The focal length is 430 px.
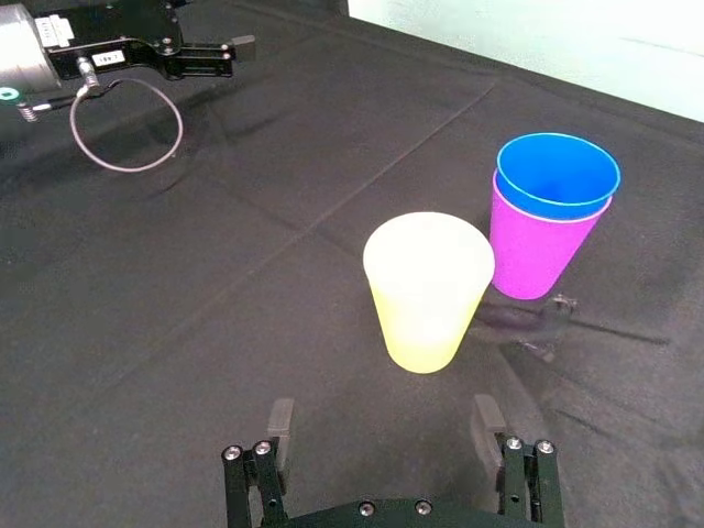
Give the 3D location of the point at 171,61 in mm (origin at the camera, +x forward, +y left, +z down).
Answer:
(334, 144, -164)

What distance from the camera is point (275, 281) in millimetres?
319

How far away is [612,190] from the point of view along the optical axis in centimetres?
21.9

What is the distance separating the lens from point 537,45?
73.0 centimetres

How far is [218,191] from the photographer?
389mm

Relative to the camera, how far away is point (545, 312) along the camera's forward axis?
28.5 centimetres

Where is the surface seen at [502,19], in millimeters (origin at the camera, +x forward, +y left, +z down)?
(748, -254, -439)

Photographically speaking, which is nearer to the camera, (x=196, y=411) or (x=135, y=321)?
(x=196, y=411)

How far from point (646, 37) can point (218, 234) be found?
26.17 inches

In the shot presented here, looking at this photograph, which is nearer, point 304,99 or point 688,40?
point 304,99

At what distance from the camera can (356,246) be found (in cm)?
33.5

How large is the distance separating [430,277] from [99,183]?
35.0 centimetres

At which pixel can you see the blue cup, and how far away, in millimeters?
(556,177), 270 millimeters

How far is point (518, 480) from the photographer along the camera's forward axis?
14.0 centimetres

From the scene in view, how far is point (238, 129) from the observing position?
455 mm

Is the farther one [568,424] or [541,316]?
[541,316]

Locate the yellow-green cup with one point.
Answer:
(428, 290)

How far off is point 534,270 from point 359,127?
25.5 cm

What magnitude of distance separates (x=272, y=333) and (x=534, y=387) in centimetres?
16.6
